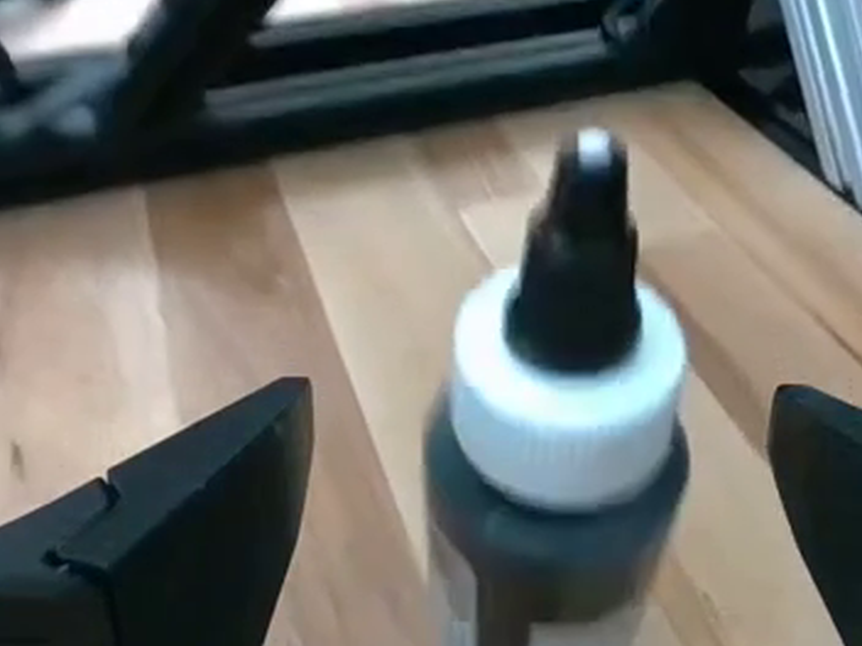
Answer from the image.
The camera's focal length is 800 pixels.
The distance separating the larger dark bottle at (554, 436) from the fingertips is 3.0 cm.
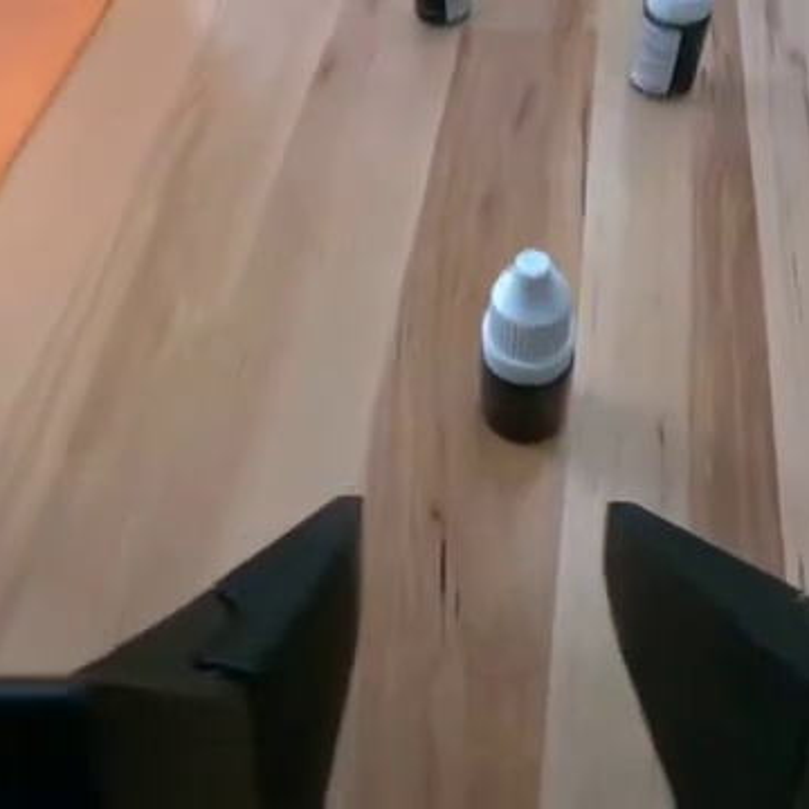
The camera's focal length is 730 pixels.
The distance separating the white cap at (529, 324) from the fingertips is 3.8 cm.
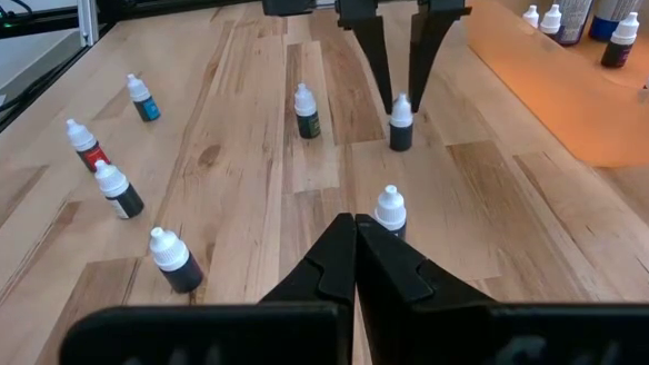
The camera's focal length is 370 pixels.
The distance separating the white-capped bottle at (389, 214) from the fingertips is 9.3 cm.
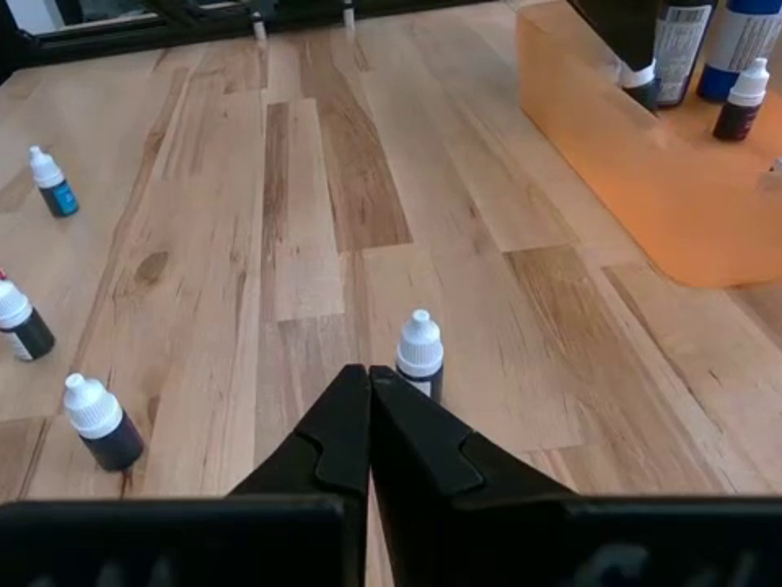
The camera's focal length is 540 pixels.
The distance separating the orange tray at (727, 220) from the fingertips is 21.0 cm.
